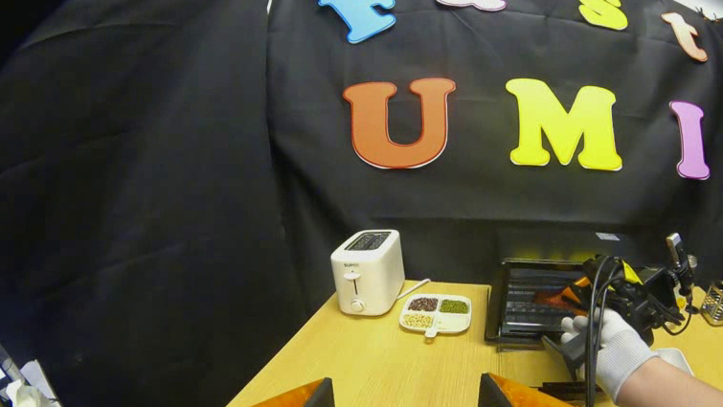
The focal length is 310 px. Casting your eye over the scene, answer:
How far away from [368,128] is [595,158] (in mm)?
621

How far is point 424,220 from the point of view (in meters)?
0.794

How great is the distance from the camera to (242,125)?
74.1 cm

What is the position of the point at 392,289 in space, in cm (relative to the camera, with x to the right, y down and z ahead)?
(6.4, 21.2, 63.7)

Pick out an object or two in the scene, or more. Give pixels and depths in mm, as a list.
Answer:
- oven (537, 301): 502 mm
- table (394, 382): 397 mm
- small divided dish (435, 314): 567 mm
- white toaster (368, 273): 591 mm

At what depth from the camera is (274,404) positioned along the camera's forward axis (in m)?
0.100

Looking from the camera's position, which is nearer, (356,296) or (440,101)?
(356,296)

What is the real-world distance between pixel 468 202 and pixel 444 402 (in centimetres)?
55.6

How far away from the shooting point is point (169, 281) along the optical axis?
606 mm

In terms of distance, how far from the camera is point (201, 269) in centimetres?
67.6

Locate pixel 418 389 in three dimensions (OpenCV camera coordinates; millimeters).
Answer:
(78, 314, 373)

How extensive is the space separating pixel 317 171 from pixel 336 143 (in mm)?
103

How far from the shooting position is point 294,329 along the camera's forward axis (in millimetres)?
893

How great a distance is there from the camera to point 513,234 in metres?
0.555

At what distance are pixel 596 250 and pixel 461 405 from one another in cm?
38.2

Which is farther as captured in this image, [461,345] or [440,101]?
[440,101]

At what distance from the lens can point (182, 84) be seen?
23.37 inches

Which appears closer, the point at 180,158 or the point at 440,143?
the point at 180,158
